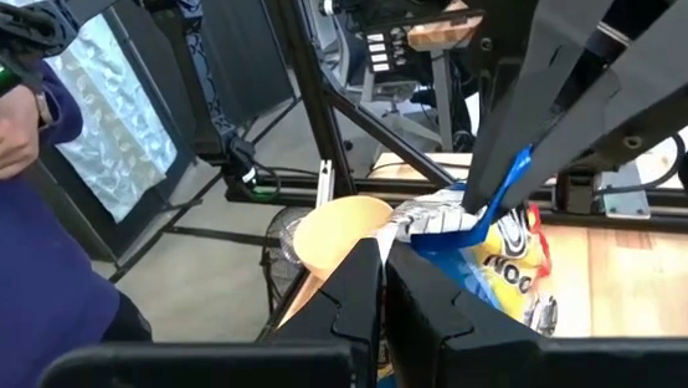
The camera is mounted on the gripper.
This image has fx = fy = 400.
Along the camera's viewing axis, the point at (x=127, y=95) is 2.43 meters out.
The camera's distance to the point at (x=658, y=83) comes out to 0.10 meters.
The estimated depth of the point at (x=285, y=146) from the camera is 2.98 meters.
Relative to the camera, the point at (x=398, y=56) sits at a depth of 1.72 meters.
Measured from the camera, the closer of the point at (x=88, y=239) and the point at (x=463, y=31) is the point at (x=463, y=31).
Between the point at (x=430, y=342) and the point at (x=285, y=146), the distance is 2.98 meters.
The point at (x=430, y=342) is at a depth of 0.06 meters.
